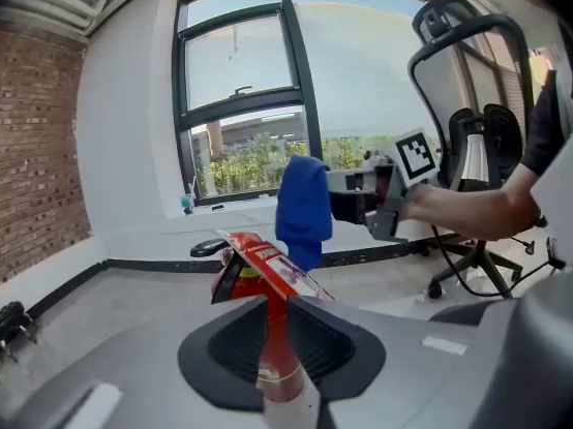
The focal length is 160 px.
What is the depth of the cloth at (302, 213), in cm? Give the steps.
Physical size ≈ 7.5 cm
Edge pixels: (275, 213), (331, 213)
Size in the image = 331 − 275 = 56 px
Depth = focal length × physical size ÷ size in the image = 160 × 7.5 ÷ 56 = 21.4 cm
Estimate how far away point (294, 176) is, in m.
0.205
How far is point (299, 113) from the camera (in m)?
0.938
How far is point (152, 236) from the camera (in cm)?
90.1
